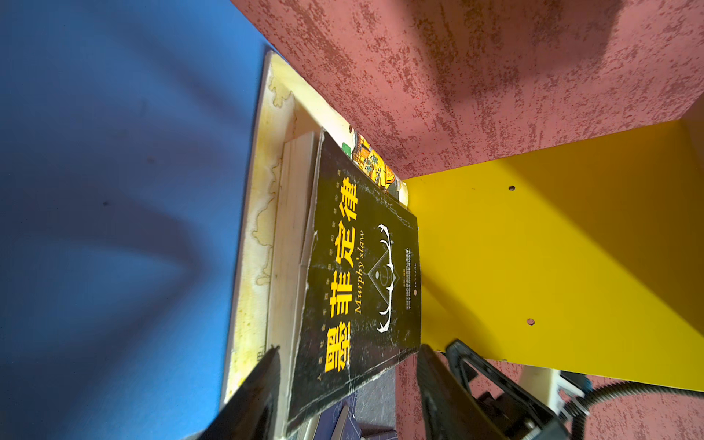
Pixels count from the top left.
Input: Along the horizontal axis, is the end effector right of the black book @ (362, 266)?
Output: No.
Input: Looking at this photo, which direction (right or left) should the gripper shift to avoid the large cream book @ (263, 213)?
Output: right
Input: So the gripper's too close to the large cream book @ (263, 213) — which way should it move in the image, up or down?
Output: down
